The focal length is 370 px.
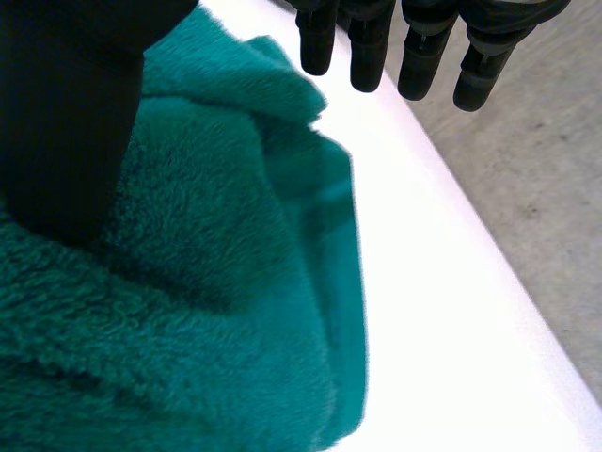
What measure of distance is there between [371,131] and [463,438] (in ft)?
1.128

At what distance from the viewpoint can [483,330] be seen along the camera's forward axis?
0.394 m

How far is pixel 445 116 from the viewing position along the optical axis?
676 mm

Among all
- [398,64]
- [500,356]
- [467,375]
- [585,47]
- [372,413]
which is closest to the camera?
[372,413]

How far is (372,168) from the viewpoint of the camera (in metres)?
0.413

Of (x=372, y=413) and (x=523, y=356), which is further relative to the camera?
(x=523, y=356)

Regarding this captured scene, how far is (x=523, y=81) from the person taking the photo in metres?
0.595

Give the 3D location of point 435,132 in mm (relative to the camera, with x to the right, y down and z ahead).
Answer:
(257, -170, 691)

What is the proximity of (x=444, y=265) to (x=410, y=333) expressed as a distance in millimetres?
147

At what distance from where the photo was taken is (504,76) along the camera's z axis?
613 millimetres

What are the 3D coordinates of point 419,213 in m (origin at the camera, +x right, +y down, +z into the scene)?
(0.144, -0.012, 0.440)

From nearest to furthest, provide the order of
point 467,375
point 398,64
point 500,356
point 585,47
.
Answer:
1. point 467,375
2. point 500,356
3. point 585,47
4. point 398,64

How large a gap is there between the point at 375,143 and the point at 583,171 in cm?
34.6

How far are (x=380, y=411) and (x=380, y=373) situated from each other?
24 mm

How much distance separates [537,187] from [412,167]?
0.240 meters

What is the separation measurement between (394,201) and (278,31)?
0.242 m

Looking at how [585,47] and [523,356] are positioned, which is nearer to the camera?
[523,356]

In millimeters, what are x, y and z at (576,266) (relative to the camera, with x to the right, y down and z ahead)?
(430, 66, 567)

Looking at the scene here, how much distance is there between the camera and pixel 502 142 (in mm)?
620

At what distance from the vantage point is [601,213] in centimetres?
54.4

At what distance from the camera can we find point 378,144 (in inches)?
18.41

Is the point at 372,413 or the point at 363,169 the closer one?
the point at 372,413

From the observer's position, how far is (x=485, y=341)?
0.384m
